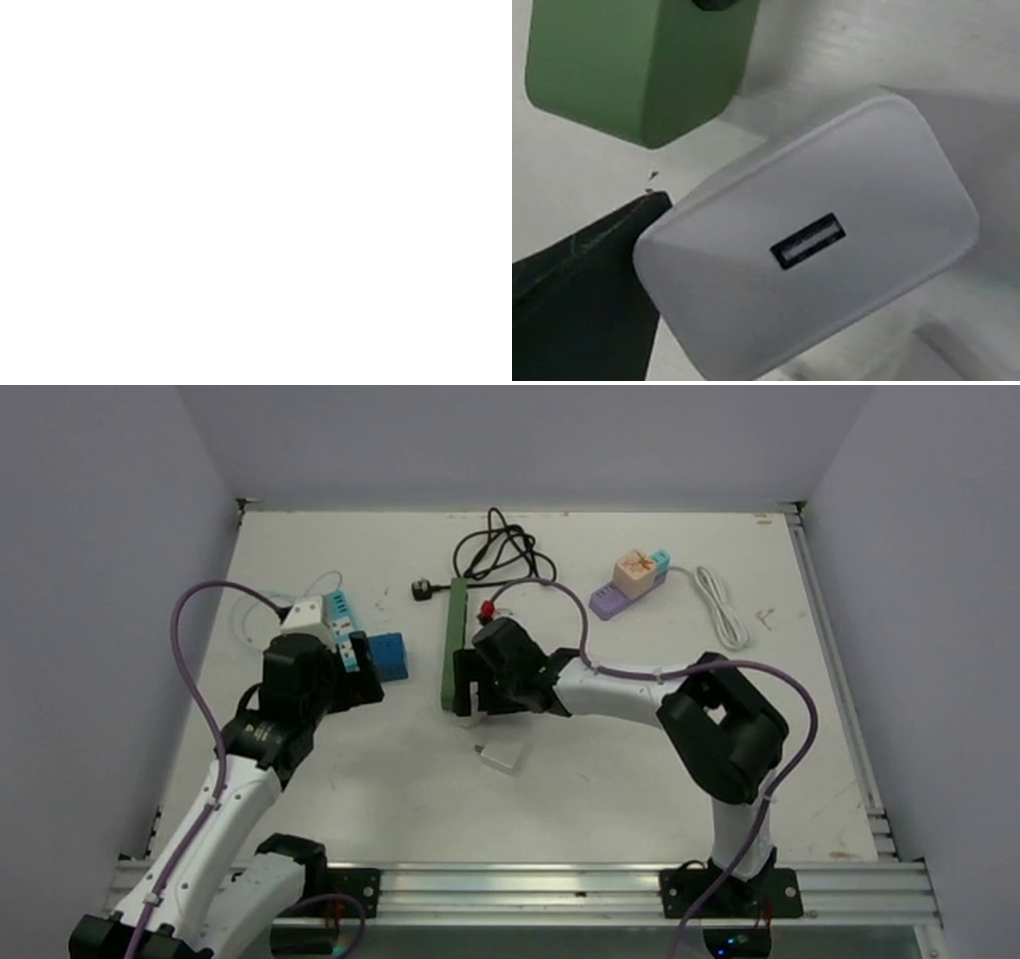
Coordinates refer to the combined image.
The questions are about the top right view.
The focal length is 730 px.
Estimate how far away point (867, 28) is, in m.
0.17
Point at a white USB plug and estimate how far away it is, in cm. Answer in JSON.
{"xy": [808, 254], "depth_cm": 12.0}
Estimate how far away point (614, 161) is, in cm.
20.3
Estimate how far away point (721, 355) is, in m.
0.12
